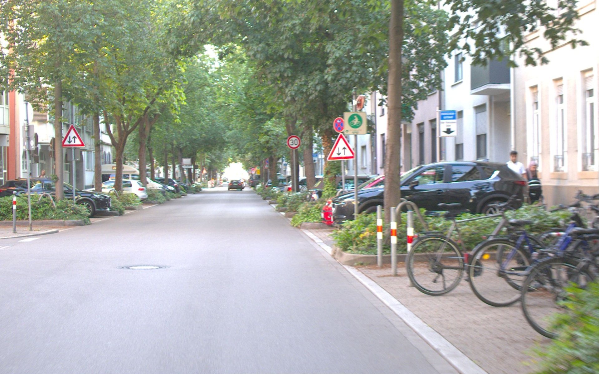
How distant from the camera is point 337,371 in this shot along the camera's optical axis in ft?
26.7

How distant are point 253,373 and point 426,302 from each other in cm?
465

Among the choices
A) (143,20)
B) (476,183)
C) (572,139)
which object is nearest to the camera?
(476,183)

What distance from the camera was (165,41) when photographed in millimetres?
33177

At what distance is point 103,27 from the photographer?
1248 inches

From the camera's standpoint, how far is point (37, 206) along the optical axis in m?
33.5

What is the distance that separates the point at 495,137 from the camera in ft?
117

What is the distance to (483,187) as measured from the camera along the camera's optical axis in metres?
23.8

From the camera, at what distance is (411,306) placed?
12026mm

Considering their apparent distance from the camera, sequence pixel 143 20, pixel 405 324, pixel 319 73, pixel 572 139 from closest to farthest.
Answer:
pixel 405 324 < pixel 572 139 < pixel 319 73 < pixel 143 20

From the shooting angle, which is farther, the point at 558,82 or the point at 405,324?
the point at 558,82

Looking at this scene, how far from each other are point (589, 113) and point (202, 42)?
1085cm

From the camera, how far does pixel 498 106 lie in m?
35.4

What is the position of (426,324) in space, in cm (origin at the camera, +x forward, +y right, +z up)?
(1059, 128, -140)

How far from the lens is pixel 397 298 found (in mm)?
12759

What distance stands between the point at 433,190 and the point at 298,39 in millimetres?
7616

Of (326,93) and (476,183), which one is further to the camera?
(326,93)

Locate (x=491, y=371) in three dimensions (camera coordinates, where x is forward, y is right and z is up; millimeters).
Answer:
(8084, 1464, -1419)

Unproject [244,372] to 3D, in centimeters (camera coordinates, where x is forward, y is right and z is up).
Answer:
(812, -40, -143)

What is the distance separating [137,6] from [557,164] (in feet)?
45.8

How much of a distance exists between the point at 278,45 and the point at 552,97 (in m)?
7.79

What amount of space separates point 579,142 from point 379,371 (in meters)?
19.9

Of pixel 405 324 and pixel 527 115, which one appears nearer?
pixel 405 324
